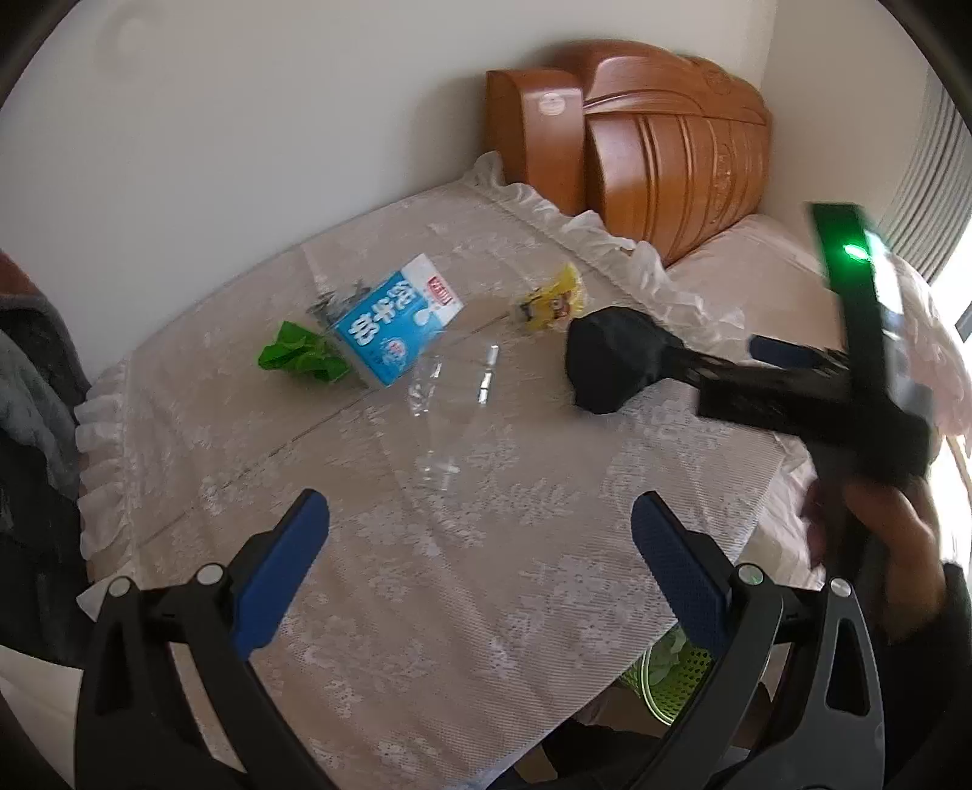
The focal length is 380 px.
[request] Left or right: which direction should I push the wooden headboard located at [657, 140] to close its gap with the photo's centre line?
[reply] left
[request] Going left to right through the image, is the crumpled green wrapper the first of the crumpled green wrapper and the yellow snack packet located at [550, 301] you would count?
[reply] yes
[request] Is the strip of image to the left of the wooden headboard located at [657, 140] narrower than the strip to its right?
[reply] no
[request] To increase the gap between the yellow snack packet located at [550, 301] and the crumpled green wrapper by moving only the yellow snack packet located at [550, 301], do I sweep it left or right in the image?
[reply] right
